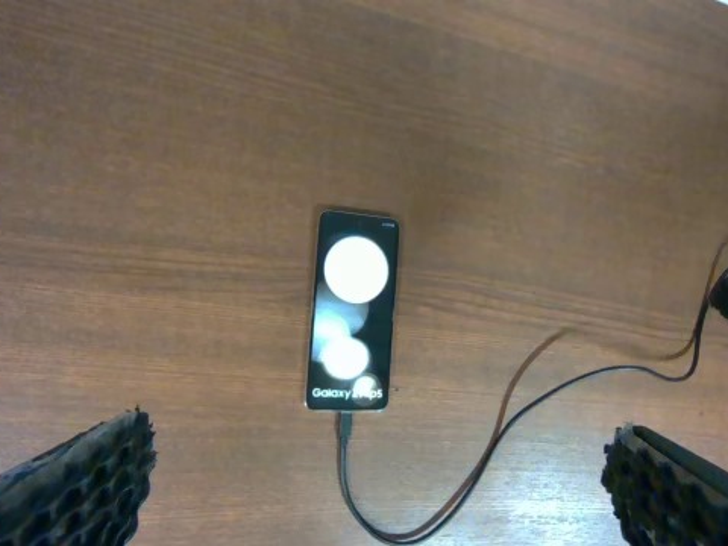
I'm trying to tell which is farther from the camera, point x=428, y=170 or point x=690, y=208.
Point x=690, y=208

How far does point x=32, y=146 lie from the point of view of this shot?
36.9 centimeters

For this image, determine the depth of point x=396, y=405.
42.6 centimeters

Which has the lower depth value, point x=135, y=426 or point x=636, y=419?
Point x=135, y=426

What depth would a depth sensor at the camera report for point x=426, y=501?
42.6 centimeters

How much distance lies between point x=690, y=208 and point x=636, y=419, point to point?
24.6 centimeters

